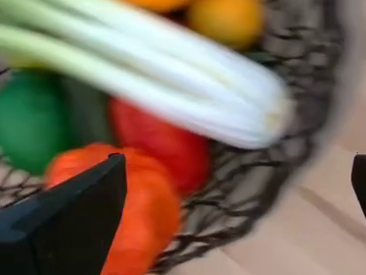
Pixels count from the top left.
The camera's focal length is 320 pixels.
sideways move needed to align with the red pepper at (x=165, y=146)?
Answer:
Left by 0.045 m
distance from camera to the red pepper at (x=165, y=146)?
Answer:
0.214 m
